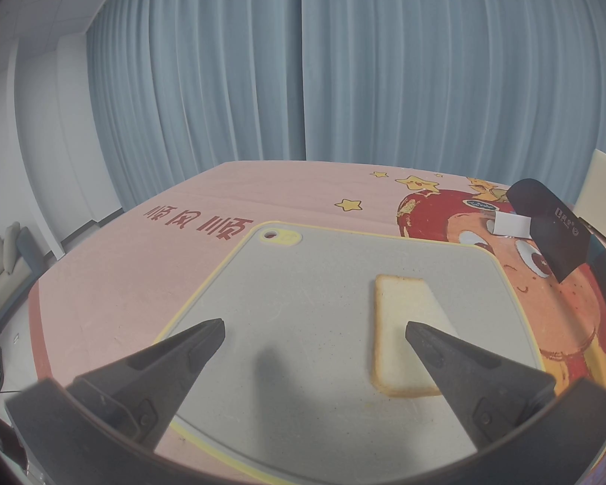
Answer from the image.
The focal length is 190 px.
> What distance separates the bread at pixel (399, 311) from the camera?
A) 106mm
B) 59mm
A)
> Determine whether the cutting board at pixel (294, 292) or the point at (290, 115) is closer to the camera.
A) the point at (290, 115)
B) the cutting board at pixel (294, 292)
B)
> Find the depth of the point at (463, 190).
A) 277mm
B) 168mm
A)
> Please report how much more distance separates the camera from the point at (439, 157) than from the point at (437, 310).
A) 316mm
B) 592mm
B)
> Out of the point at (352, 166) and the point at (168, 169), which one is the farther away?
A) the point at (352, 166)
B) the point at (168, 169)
B)
